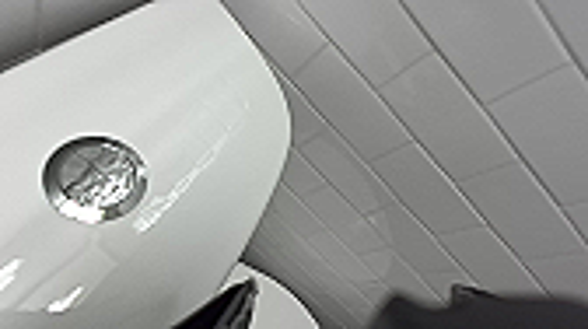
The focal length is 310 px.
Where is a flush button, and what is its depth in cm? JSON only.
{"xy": [96, 176], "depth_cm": 20.8}
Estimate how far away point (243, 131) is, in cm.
29.1
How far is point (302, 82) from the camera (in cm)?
40.5
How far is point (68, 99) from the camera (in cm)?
21.3
